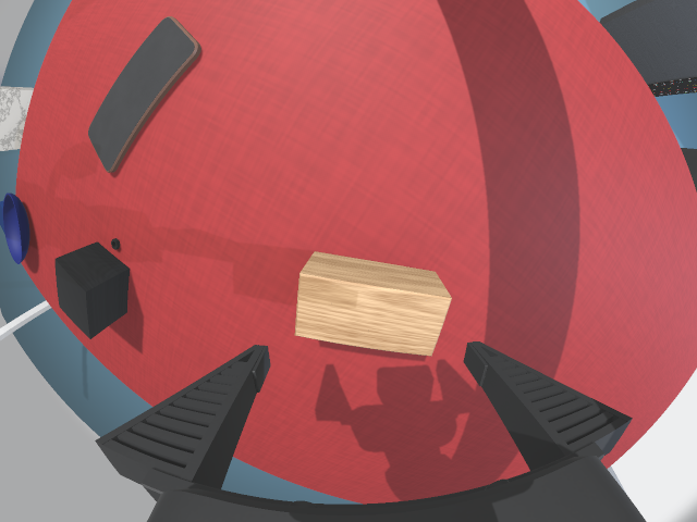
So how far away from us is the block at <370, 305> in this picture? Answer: approximately 14.7 cm
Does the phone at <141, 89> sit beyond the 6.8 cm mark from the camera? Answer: yes
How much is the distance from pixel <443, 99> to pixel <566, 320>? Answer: approximately 21.6 cm
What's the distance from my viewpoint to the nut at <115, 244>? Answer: approximately 19.4 cm
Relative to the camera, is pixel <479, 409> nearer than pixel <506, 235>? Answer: no
